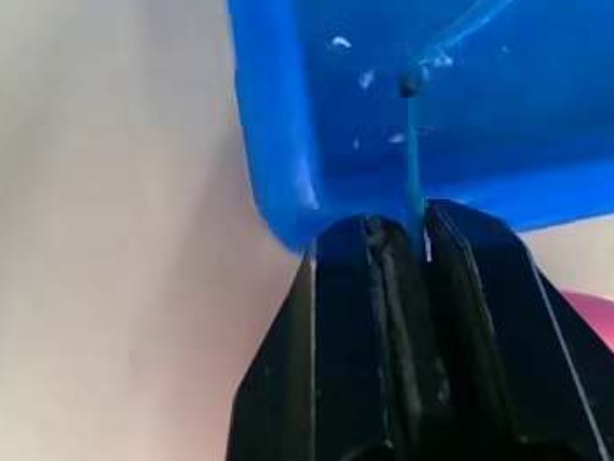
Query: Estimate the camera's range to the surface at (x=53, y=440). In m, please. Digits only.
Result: 0.192
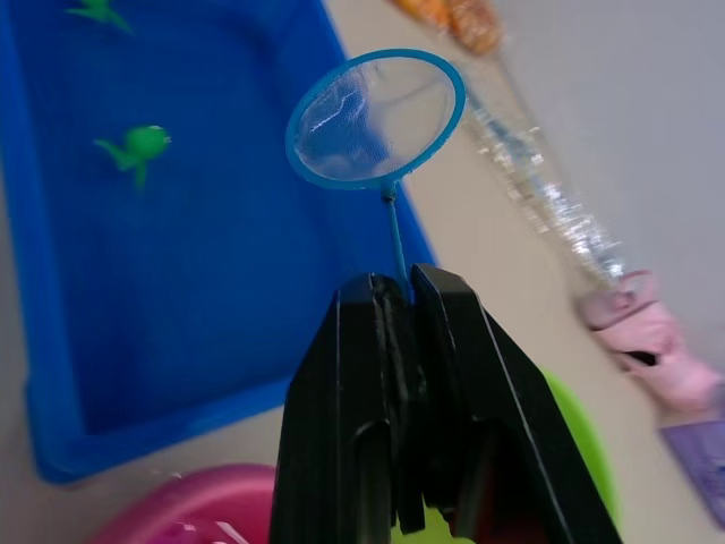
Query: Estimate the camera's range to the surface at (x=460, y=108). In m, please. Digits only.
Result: 0.173
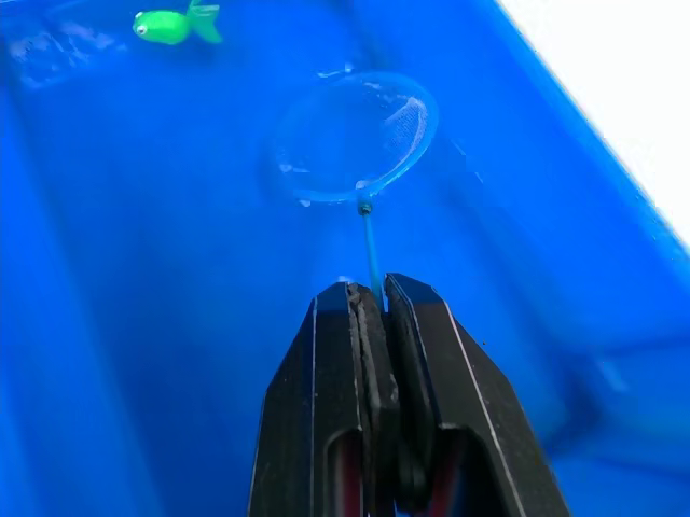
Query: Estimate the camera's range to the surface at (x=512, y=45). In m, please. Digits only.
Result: 0.123
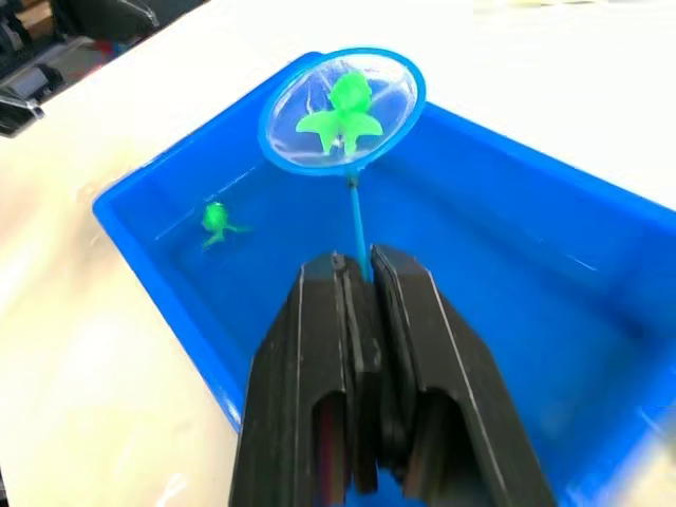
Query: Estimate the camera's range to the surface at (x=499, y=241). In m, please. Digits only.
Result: 0.244
